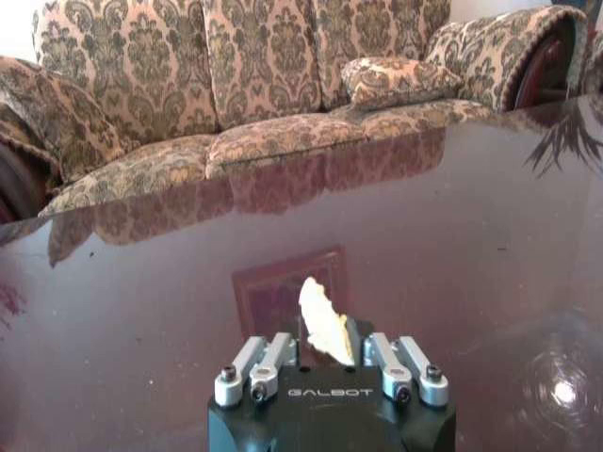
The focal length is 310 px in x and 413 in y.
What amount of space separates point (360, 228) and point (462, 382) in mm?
203

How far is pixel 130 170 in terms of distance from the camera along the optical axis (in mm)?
1007

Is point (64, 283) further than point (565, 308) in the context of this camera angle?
Yes

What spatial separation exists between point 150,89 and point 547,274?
1568 millimetres

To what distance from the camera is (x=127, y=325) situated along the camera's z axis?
28.9 centimetres

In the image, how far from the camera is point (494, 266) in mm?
287

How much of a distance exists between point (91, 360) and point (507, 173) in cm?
54.3

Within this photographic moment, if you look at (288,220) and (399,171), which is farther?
(399,171)

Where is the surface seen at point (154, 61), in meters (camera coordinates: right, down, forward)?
(-0.701, -0.594, 1.403)

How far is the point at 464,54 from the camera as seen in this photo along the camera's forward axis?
51.53 inches

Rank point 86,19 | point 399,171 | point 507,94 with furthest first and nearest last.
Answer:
point 86,19, point 507,94, point 399,171

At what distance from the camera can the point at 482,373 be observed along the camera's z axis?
0.658ft

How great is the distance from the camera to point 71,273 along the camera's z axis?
38.7cm

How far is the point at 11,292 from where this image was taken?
14.43 inches

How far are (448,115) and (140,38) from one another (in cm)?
134.7

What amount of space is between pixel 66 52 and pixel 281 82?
954mm

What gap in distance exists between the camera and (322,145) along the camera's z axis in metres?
1.000

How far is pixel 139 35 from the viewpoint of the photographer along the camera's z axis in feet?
4.532

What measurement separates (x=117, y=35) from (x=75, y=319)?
4.690 feet

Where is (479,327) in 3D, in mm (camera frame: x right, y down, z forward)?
(133, 54, 232)

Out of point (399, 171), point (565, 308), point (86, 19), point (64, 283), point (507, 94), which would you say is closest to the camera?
point (565, 308)

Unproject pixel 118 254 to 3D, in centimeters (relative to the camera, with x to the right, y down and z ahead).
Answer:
(-25.4, 2.3, 41.2)

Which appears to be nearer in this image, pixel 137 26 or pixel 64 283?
pixel 64 283
